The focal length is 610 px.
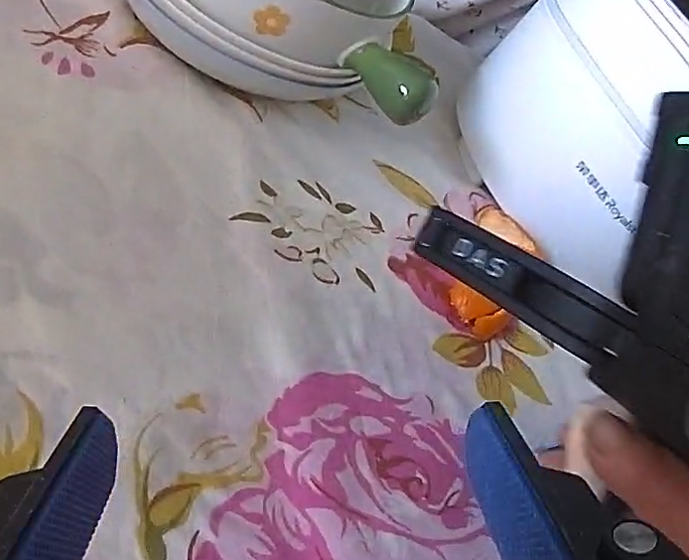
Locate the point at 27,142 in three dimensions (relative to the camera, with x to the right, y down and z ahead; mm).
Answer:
(-129, -56, 222)

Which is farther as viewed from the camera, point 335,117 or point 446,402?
point 335,117

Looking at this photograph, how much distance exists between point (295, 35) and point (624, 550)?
0.854 ft

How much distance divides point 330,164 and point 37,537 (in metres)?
0.271

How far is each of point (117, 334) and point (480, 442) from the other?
0.143m

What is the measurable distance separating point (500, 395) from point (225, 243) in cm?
16.2

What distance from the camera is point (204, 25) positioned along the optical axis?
0.866 feet

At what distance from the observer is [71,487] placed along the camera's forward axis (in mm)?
91

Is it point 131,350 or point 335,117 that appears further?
point 335,117

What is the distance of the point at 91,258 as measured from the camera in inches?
8.49

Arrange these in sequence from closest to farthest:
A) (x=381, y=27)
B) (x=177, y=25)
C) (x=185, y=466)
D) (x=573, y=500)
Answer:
(x=573, y=500), (x=185, y=466), (x=177, y=25), (x=381, y=27)

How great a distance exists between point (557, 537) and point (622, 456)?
0.255 ft

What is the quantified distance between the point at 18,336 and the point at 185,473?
0.074 meters

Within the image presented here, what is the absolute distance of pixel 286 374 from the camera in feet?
0.789

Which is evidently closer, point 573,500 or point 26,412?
point 573,500

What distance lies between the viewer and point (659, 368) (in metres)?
0.141

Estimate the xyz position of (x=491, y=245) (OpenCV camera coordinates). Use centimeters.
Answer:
(5.0, -1.1, 20.4)

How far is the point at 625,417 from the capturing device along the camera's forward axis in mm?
152

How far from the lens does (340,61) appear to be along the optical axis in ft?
0.977

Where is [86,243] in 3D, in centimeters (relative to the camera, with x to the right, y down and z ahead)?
(-9.7, -1.4, 21.8)

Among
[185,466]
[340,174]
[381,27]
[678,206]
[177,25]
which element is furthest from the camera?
[340,174]

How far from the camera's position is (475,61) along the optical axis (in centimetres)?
52.5

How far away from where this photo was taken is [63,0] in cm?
27.3
